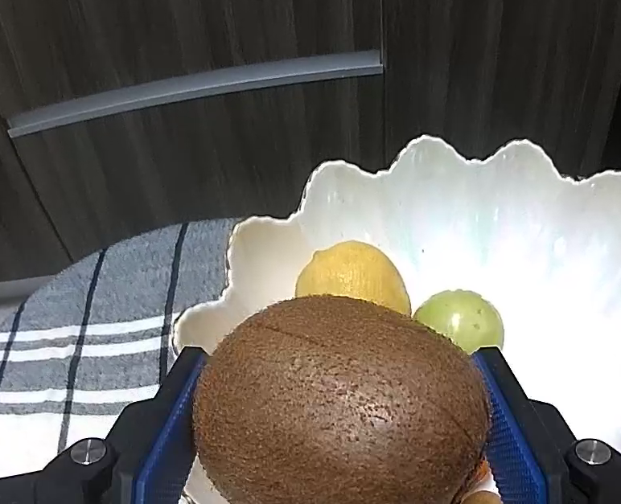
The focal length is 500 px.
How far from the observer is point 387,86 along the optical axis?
68.9 centimetres

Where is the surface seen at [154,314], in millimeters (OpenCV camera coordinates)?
(-100, 41, 306)

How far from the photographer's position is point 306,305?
0.10 metres

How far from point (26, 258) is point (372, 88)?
709mm

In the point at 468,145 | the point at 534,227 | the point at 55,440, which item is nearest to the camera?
the point at 55,440

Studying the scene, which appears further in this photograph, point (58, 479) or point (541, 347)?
point (541, 347)

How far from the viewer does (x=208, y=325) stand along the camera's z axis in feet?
0.73

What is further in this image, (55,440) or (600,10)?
(600,10)

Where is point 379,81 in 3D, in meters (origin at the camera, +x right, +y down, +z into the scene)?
(0.098, -0.246, 0.680)

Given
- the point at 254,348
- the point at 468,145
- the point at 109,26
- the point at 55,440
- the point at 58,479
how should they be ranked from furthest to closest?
the point at 468,145
the point at 109,26
the point at 55,440
the point at 254,348
the point at 58,479

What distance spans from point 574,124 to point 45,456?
0.88m

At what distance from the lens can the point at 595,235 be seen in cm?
25.8

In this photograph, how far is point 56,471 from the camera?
69 mm

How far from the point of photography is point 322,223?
274 mm

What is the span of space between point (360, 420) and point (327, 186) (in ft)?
0.68

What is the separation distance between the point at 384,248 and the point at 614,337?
5.81 inches

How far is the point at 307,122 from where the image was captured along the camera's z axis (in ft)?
2.36

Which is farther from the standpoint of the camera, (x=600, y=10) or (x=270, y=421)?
(x=600, y=10)

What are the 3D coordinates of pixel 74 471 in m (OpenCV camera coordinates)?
(-0.039, 0.036, 0.069)

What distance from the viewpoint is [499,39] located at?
0.64 metres

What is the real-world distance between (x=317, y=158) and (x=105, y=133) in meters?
0.33

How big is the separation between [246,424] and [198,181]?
722 mm

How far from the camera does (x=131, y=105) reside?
2.170ft
